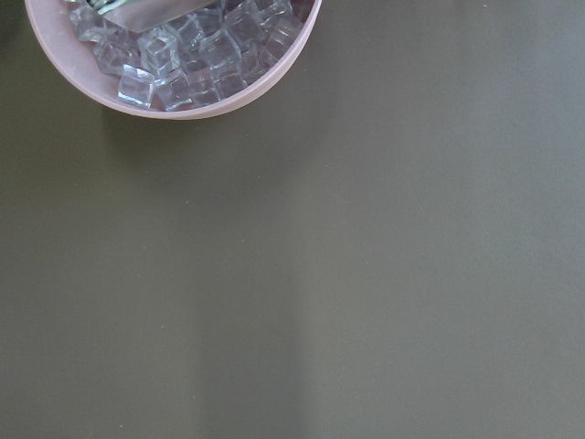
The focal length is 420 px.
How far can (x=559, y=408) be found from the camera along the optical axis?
27.4 cm

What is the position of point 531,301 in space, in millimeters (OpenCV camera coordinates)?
(156, 55, 276)

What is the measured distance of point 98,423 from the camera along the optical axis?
313 mm

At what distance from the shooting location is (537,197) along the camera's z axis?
0.905ft

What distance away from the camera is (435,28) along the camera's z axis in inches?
11.21

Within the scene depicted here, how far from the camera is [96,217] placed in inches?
12.35

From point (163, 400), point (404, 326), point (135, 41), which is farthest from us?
point (163, 400)

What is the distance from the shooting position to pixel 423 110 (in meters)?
0.285

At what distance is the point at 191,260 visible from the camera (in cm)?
30.5

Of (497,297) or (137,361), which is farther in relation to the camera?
(137,361)

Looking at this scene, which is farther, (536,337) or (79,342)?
(79,342)

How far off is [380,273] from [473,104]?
12.9cm

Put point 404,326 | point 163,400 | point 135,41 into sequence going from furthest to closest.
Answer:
point 163,400, point 404,326, point 135,41

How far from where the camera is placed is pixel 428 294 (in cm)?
28.4

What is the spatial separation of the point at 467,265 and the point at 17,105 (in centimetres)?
34.9

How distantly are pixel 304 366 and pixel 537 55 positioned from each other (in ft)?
0.855

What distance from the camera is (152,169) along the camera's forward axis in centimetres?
30.8

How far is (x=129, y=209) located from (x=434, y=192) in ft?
0.712

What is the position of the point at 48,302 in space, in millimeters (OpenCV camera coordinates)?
(-185, 64, 319)

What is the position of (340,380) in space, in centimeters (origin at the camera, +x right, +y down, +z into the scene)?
(3.2, 11.1, 29.1)

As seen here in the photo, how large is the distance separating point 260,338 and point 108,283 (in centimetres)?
12.1

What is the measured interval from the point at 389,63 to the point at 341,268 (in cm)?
14.4

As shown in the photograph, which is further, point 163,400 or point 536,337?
point 163,400
